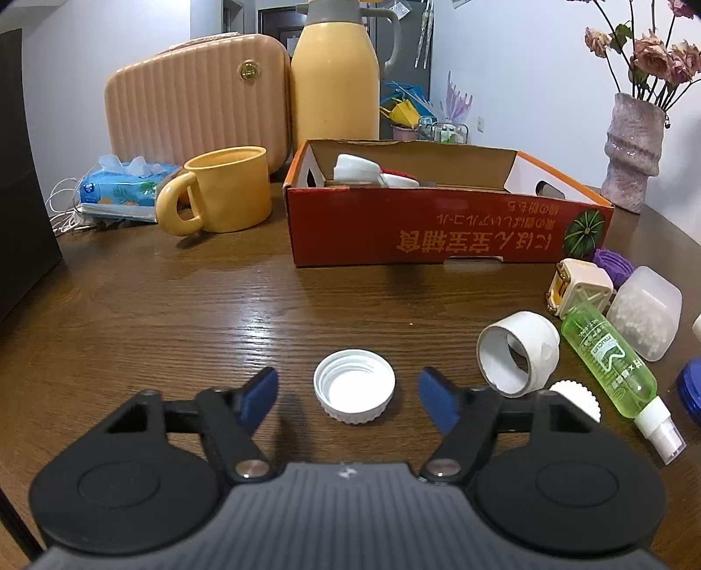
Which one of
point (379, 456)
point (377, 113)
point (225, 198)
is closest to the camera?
point (379, 456)

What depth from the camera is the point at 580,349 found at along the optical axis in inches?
7.03

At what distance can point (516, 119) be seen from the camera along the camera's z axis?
48.82 inches

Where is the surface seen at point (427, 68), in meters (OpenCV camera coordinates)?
(0.705, -2.018, 2.383)

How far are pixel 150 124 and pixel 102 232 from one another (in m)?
0.180

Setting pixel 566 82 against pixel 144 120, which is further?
pixel 566 82

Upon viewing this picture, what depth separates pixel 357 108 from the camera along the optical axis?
42.7cm

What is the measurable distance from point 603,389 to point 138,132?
633 millimetres

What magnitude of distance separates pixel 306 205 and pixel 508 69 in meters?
1.632

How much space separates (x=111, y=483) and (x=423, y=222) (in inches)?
9.96

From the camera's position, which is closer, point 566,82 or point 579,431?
point 579,431

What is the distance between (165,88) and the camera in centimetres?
35.9

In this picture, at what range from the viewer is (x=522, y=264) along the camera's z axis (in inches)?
11.22

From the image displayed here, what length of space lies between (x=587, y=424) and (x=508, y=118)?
1704 mm

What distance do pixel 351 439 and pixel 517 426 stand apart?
0.089 metres

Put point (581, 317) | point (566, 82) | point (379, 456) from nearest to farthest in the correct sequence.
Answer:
point (379, 456) → point (581, 317) → point (566, 82)

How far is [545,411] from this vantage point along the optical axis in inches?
3.07

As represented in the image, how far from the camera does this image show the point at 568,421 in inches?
2.98

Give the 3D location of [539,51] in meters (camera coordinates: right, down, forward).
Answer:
(0.796, -1.014, 0.915)

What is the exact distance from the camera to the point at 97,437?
5.7 centimetres

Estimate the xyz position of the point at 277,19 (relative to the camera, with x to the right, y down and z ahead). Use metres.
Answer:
(-0.979, -3.729, 3.221)

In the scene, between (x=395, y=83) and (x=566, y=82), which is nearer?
(x=566, y=82)

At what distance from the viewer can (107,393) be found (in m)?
0.162
